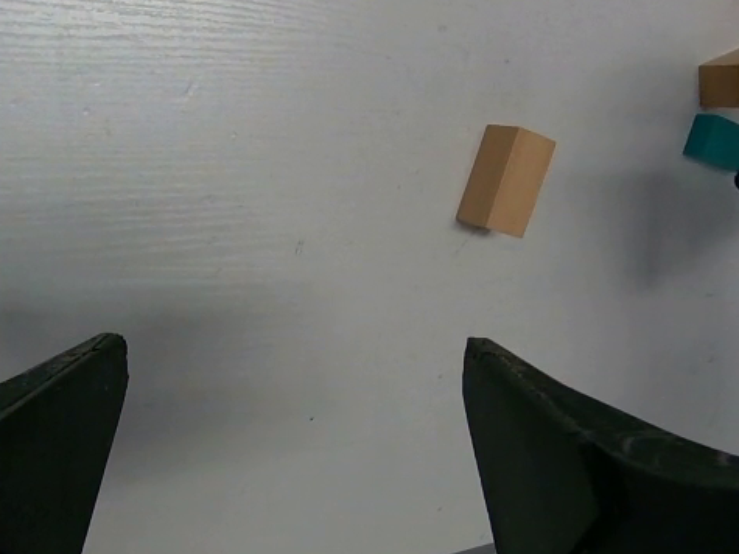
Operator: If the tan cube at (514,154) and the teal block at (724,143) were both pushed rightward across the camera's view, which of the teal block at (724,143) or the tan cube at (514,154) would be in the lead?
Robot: The teal block
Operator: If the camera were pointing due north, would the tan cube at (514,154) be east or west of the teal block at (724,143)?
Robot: West
